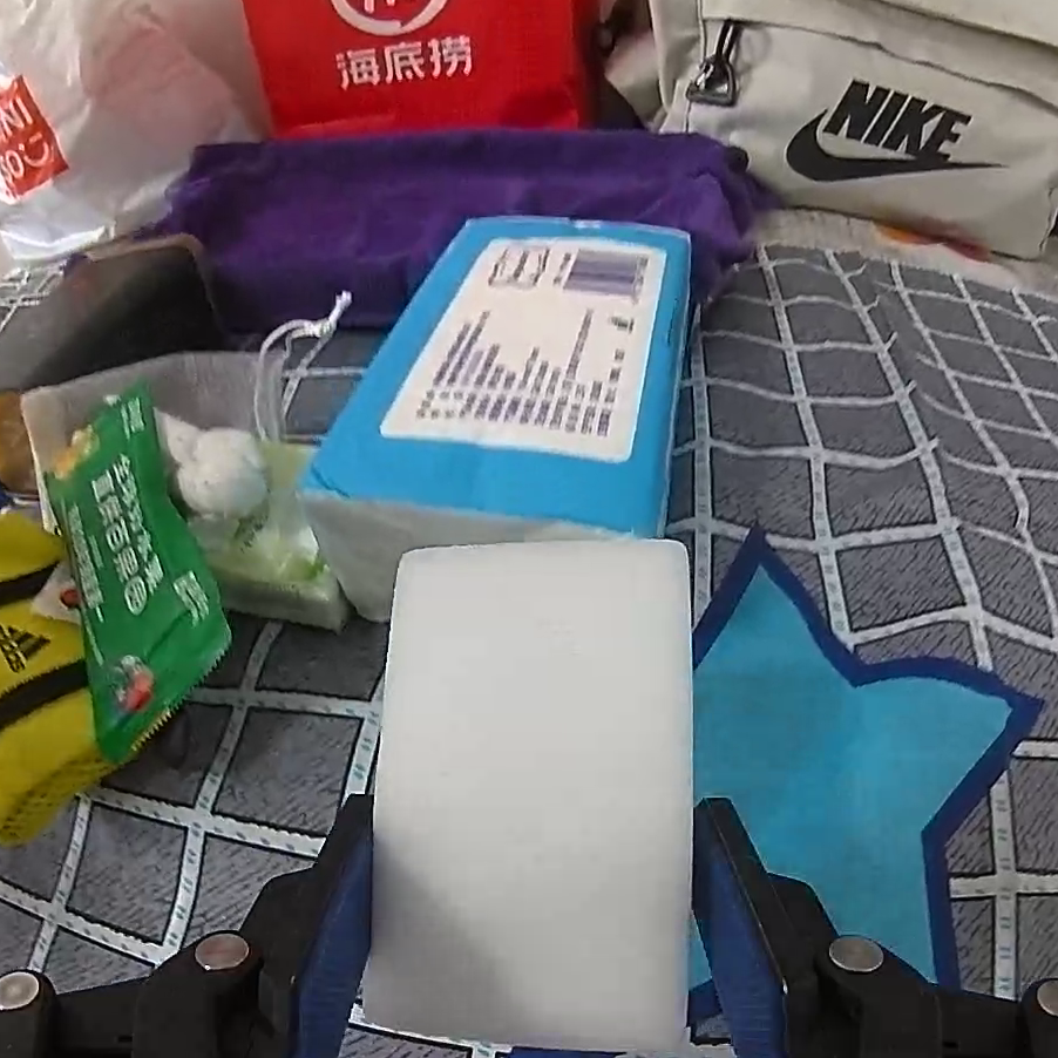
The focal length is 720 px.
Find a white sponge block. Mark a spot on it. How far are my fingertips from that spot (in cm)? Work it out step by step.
Where the fingertips would meet: pixel (545, 828), depth ~ 12.9 cm
White sponge block: pixel (534, 775), depth ~ 10.7 cm
Forward = object depth - fingertip depth = 10.7 - 12.9 = -2.2 cm
Right of the fingertips ~ -0.2 cm
Down from the fingertips ~ -1.5 cm
Straight-line distance = sqrt(forward**2 + right**2 + down**2) = sqrt((-2.2)**2 + (-0.2)**2 + (-1.5)**2) = 2.7 cm
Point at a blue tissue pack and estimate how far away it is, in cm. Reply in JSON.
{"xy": [514, 405], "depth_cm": 18.0}
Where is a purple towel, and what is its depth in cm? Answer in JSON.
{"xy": [292, 219], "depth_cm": 39.6}
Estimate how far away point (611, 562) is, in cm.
11.9
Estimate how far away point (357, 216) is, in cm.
38.8
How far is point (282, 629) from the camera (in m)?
0.213
